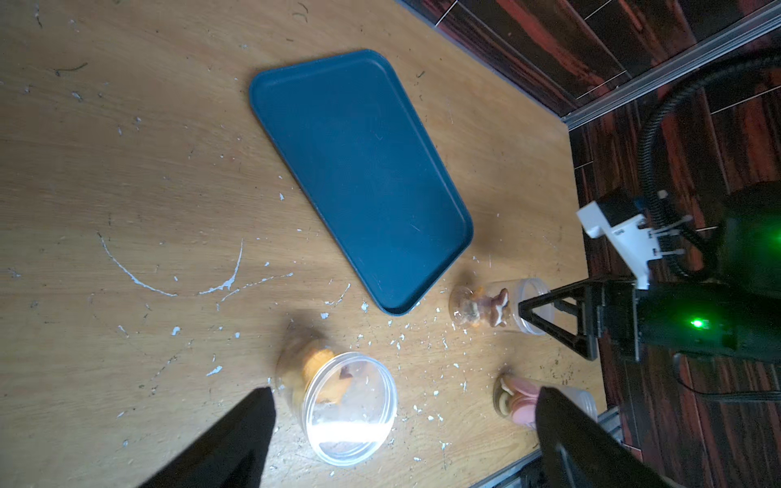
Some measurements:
How far is the blue tray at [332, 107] from the end of the gripper fingers?
A. 35.0 centimetres B. 72.7 centimetres
A
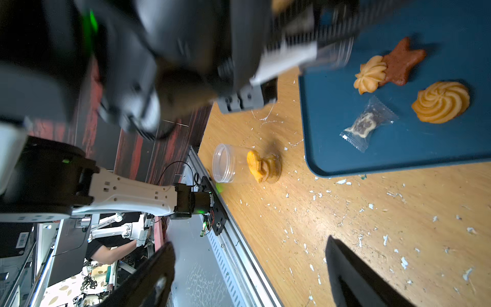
How far is the brown star from the end of the gripper fingers?
A. 92.4 centimetres B. 26.3 centimetres C. 173.2 centimetres D. 49.3 centimetres
B
